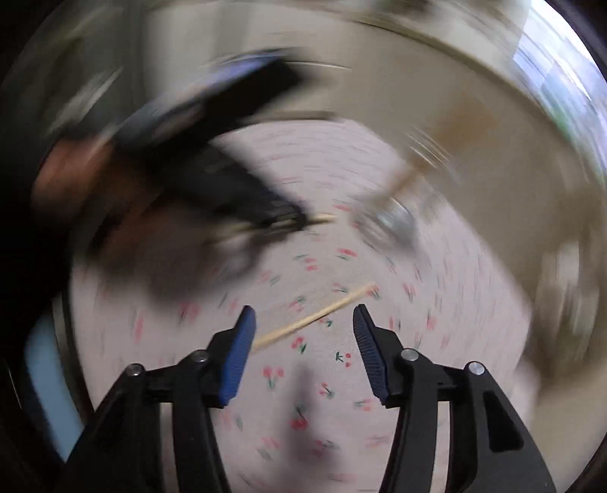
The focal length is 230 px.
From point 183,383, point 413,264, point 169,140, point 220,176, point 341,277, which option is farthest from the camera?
point 413,264

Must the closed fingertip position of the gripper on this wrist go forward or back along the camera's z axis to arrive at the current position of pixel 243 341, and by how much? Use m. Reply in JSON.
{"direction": "back", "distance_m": 0.034}

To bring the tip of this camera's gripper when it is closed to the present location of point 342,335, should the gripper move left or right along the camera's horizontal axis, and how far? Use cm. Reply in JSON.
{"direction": "right", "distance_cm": 2.9}

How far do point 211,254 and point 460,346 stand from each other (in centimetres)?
26.4

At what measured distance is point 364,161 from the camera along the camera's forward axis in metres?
0.338

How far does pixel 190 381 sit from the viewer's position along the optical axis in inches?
2.45

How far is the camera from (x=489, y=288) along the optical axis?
249mm

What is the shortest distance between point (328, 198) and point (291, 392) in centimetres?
20.9

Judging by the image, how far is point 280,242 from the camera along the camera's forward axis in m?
0.218

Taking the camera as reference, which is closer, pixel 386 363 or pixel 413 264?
pixel 386 363

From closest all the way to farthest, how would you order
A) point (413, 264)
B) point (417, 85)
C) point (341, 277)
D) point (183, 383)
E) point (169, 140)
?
point (183, 383)
point (169, 140)
point (341, 277)
point (413, 264)
point (417, 85)

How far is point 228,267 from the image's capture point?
191 millimetres

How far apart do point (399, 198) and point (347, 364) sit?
0.616 feet

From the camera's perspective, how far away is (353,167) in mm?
320

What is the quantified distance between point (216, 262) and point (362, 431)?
18.4 centimetres

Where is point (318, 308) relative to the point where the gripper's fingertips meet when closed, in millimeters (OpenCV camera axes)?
(10, 8, 61)

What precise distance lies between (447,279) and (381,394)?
225 millimetres

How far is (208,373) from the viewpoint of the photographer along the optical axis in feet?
0.230

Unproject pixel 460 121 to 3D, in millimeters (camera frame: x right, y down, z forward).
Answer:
(164, -141, 177)

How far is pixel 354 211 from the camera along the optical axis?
0.877 ft

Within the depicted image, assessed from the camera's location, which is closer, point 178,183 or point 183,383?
point 183,383

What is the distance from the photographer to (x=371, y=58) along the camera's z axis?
0.731 meters

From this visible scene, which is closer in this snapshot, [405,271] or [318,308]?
[318,308]

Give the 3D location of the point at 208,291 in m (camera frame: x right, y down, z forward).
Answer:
(-0.078, 0.030, 0.175)

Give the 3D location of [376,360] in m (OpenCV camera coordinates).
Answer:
(0.028, 0.042, 0.083)

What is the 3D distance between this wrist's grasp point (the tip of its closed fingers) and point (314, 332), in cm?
5.4

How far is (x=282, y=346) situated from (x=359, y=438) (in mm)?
96
